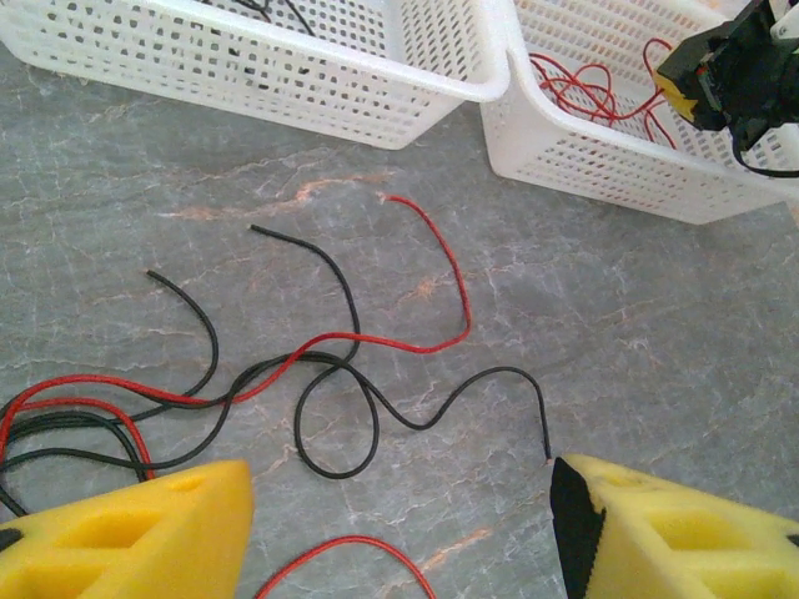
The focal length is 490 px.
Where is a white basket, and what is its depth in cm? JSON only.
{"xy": [390, 65], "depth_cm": 29.0}
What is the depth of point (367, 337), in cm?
31.6
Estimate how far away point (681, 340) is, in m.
0.451
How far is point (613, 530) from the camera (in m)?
0.068
